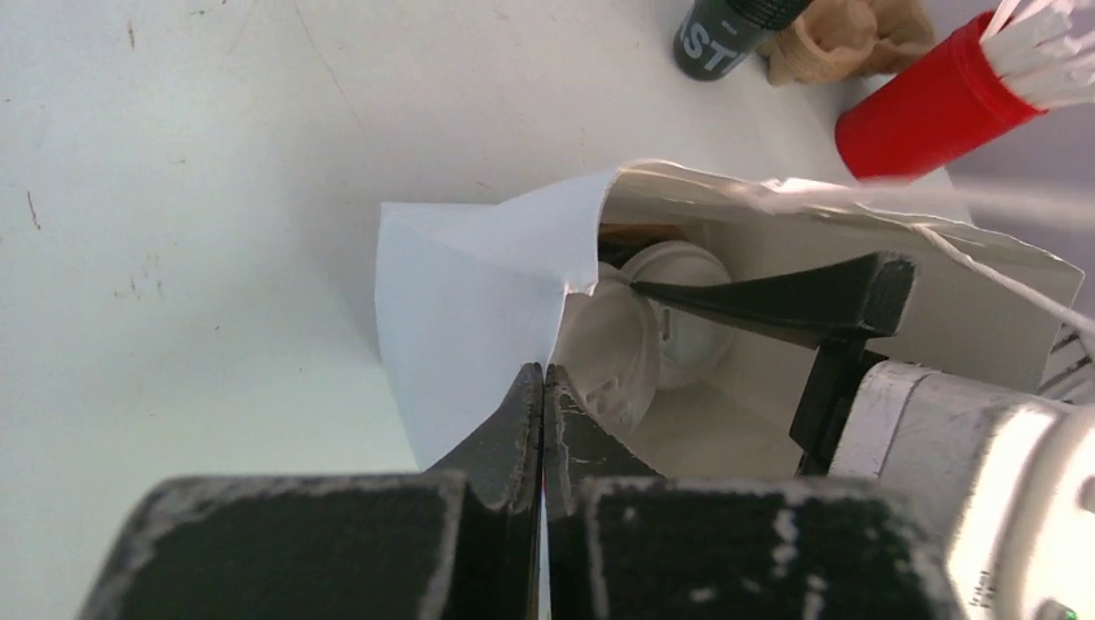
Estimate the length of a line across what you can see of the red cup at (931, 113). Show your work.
Actual span ≈ 10.0 cm
Edges: (907, 68), (956, 158)
Apparent span = √((956 - 907)² + (158 - 68)²) = 102 px
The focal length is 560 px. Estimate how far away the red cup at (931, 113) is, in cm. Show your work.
Distance = focal length · actual span / apparent span = 560 · 10.0 / 102 = 54.9 cm
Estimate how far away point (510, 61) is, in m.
0.485
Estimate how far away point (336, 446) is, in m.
0.351
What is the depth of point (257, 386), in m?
0.345
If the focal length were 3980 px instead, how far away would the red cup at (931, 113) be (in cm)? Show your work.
Distance = focal length · actual span / apparent span = 3980 · 10.0 / 102 = 390.2 cm
